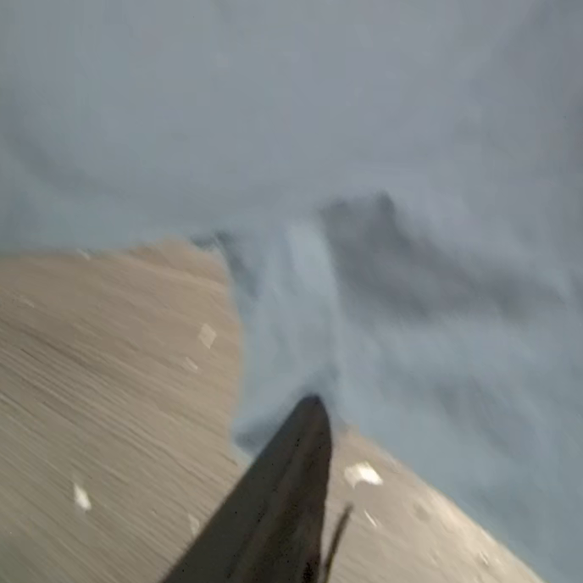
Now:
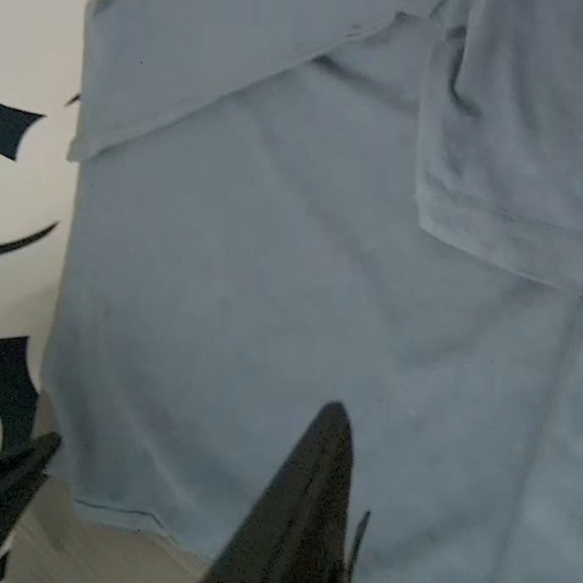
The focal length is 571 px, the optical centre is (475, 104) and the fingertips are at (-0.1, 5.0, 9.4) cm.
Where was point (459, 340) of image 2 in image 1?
[274, 18]
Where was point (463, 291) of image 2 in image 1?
out of view
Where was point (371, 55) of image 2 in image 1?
out of view
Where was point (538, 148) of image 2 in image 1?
out of view
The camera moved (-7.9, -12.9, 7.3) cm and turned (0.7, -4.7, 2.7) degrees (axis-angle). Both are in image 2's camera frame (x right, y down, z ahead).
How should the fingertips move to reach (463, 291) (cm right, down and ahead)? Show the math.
Same point in image 1: out of view, so can't triangulate
Depth ≈ 24.6 cm
Right of the camera ≈ -0.5 cm
Down from the camera ≈ 7.6 cm
From the fingertips = (right, down, depth) − fingertips = (-0.5, 7.6, 24.6) − (-0.1, 5.0, 9.4) = (-0.4, 2.6, 15.2) cm
Between the fingers? no
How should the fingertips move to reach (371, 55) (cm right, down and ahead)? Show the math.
Same point in image 1: out of view, so can't triangulate
Depth ≈ 30.4 cm
Right of the camera ≈ -5.6 cm
Down from the camera ≈ -2.4 cm
From the fingertips = (right, down, depth) − fingertips = (-5.6, -2.4, 30.4) − (-0.1, 5.0, 9.4) = (-5.5, -7.4, 21.0) cm
Between the fingers? no
